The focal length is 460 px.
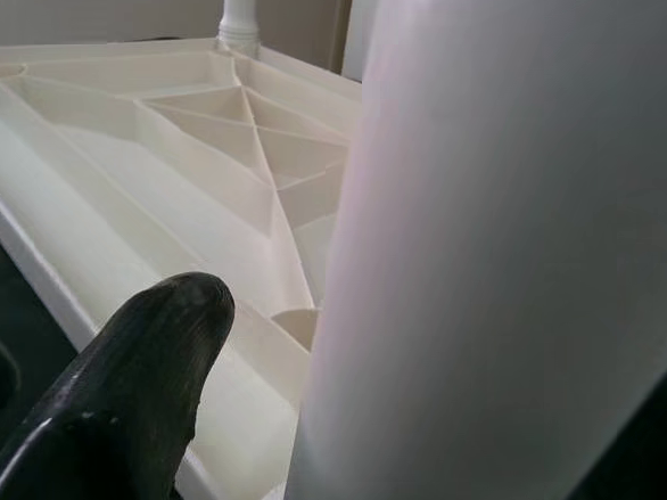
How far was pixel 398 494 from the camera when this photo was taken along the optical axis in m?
0.066

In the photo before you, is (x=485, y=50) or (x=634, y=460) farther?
(x=634, y=460)

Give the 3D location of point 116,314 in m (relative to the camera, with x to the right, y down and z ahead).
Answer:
(-0.035, 0.010, 0.073)

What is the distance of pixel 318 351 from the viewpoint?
69 mm

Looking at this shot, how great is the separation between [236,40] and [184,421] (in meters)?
0.456

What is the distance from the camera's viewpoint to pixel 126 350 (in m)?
0.065

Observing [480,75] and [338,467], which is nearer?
[480,75]

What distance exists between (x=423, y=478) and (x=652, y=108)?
5.2 centimetres

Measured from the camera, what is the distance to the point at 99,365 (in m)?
0.062

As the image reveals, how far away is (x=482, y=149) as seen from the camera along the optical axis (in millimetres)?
47

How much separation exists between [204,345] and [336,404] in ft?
0.088

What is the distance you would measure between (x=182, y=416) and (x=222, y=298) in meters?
0.025

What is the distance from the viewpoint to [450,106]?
4.6cm

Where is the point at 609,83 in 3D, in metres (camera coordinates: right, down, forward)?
(0.026, -0.015, 0.043)

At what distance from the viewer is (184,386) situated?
7.1 cm

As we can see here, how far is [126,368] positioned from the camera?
62 mm

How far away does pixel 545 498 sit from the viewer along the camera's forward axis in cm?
6.8

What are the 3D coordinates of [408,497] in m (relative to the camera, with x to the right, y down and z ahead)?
(0.010, 0.035, 0.066)

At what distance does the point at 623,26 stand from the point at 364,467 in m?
0.060
